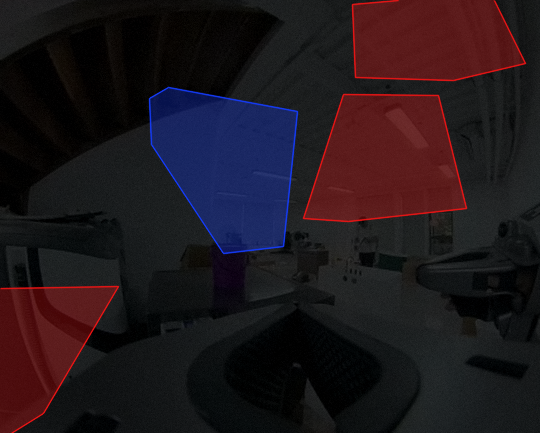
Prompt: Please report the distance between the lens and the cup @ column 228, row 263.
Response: about 0.77 meters

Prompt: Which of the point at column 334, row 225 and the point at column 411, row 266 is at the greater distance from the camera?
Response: the point at column 334, row 225

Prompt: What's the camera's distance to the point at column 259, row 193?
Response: about 5.83 meters

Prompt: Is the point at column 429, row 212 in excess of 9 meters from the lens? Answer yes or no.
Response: no

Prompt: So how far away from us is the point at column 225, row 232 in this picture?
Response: about 6.15 meters

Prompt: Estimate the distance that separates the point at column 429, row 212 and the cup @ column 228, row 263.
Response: about 5.86 meters

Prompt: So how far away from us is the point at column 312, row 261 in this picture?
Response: about 4.98 meters

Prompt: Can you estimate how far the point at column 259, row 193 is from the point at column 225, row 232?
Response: about 1.69 meters

